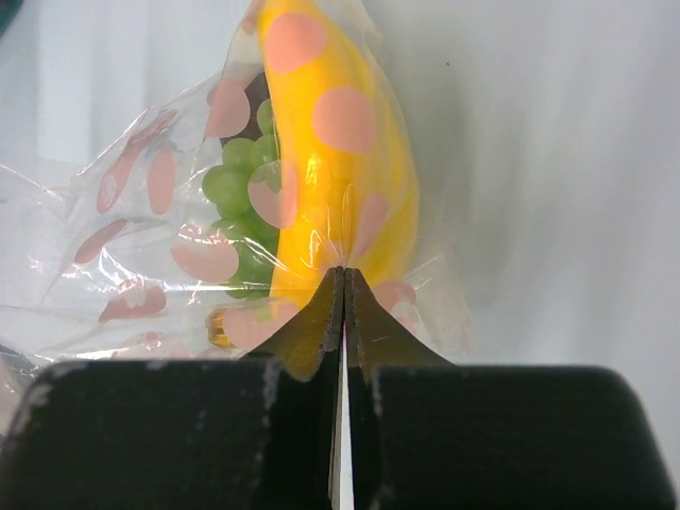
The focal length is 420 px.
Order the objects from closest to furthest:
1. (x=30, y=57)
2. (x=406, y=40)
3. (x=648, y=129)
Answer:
(x=648, y=129) < (x=406, y=40) < (x=30, y=57)

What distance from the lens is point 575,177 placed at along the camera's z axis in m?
0.216

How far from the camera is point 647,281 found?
0.202 m

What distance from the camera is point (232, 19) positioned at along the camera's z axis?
0.310 metres

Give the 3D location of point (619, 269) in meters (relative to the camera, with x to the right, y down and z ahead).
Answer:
(0.155, 0.014, 0.207)

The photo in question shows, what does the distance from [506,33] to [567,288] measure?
15.4cm

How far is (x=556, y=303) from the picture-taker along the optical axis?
0.221m

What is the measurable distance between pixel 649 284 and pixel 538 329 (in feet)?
0.203

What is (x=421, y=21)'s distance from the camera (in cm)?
25.1

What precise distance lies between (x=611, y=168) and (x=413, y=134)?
0.374ft

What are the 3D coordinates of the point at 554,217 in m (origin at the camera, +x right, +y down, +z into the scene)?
(0.124, -0.016, 0.221)

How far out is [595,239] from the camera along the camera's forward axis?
0.212m

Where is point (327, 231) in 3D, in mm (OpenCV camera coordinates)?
(-3, -5, 149)

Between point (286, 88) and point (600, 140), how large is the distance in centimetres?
17.4

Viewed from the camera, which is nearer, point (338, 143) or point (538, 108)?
point (338, 143)

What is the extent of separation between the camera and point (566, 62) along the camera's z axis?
0.217 metres

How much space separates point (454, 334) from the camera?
236mm

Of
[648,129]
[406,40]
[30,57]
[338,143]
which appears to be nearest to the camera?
[338,143]

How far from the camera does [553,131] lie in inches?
8.67

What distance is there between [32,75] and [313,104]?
1.350 ft

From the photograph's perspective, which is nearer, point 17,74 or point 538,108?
point 538,108

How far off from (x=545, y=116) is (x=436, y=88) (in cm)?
6.7
